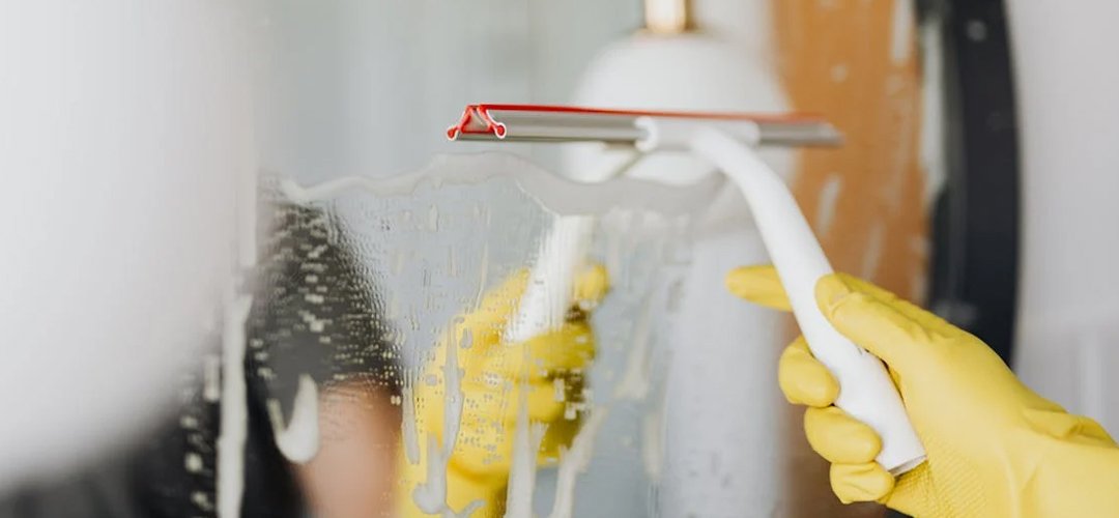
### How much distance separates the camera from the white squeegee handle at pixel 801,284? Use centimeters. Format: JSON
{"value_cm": 92.7}

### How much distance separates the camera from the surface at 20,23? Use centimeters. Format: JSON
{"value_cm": 84.8}

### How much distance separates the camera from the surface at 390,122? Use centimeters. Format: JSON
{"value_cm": 92.0}

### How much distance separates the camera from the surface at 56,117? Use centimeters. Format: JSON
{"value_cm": 85.4}

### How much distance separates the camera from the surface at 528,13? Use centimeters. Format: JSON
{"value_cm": 95.6}

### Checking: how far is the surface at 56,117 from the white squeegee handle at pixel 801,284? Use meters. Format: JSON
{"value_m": 0.386}

